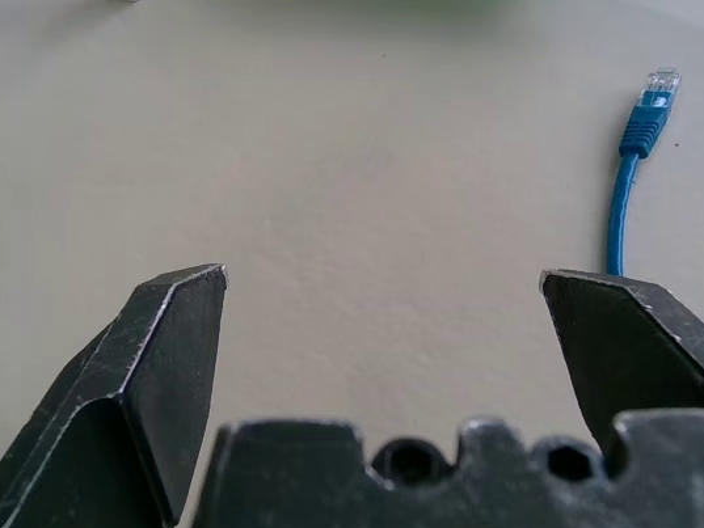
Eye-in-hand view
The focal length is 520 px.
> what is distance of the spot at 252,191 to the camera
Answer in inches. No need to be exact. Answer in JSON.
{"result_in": 8}
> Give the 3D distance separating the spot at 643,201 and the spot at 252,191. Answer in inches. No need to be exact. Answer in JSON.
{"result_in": 5}
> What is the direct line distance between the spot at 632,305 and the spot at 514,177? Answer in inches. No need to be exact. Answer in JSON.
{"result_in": 5}
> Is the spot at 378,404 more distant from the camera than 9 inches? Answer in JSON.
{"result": false}
